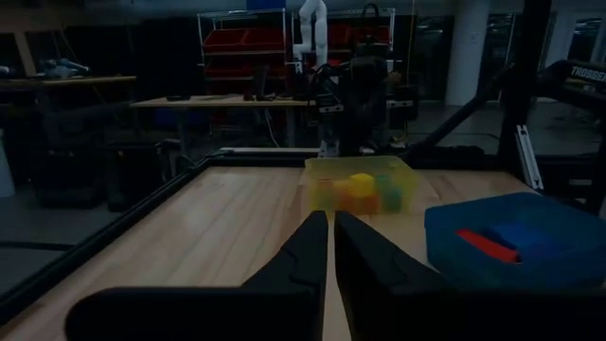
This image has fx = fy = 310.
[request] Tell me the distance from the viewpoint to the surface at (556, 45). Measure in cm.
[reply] 408.8 centimeters
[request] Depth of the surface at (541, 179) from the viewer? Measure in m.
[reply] 0.680 meters
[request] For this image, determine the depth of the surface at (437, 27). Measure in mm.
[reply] 4328 millimeters
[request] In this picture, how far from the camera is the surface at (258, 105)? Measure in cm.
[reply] 273.7 centimeters
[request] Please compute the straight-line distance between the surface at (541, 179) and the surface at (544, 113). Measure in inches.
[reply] 184.9 inches
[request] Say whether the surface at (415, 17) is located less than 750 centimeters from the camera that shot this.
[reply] Yes
